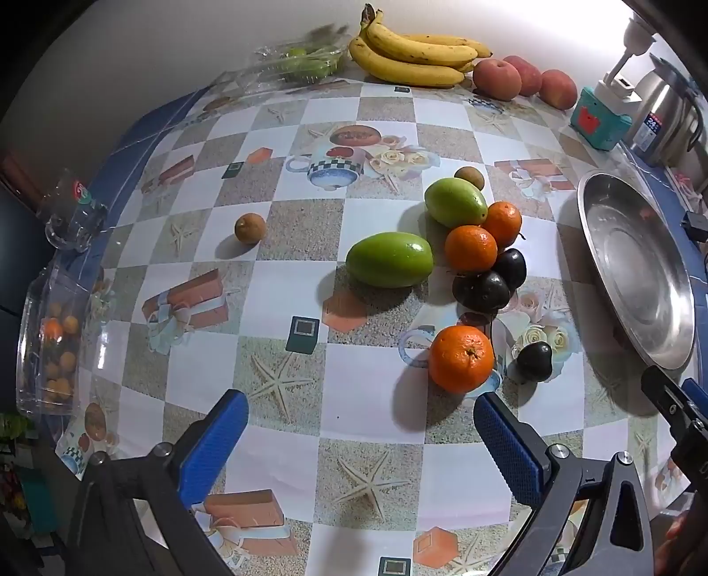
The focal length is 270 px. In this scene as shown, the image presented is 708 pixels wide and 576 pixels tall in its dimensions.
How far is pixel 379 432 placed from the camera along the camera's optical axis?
0.160m

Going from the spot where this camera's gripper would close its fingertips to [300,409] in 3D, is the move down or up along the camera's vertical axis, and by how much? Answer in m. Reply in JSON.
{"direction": "down", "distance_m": 0.029}

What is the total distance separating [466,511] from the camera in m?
0.136

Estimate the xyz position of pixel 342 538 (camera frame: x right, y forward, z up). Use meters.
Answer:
(-0.011, 0.136, -0.152)

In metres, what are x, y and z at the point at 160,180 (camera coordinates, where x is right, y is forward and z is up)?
(-0.264, 0.259, 0.176)

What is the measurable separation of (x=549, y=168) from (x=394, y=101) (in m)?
0.205

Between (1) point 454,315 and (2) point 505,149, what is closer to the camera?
(1) point 454,315

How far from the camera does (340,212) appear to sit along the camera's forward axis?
21.5 cm

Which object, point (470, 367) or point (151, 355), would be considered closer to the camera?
point (470, 367)

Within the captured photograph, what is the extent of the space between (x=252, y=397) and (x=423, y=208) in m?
0.197

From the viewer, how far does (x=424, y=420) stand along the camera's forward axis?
0.528 feet

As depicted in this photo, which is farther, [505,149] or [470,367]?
[505,149]

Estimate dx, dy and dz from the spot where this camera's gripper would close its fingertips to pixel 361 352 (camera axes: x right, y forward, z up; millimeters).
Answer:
(2, 46, 8)

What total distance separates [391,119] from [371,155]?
0.074 metres

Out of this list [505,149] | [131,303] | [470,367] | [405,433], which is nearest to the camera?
[470,367]

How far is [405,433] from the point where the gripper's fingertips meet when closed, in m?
0.059

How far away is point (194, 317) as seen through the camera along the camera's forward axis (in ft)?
0.635

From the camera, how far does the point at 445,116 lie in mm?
252

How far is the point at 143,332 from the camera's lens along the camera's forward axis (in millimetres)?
193

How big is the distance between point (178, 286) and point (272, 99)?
298mm

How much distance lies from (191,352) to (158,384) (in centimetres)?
4.7

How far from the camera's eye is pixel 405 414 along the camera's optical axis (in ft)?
0.534

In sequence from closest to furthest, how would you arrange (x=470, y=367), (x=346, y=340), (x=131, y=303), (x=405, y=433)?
1. (x=470, y=367)
2. (x=405, y=433)
3. (x=346, y=340)
4. (x=131, y=303)

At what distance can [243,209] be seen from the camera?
0.737 ft

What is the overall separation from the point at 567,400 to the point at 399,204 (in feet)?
0.685

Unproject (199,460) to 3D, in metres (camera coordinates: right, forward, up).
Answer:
(-0.050, 0.065, -0.046)

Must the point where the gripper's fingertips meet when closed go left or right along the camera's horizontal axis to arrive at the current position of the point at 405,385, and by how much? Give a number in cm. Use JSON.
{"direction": "right", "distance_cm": 3.0}
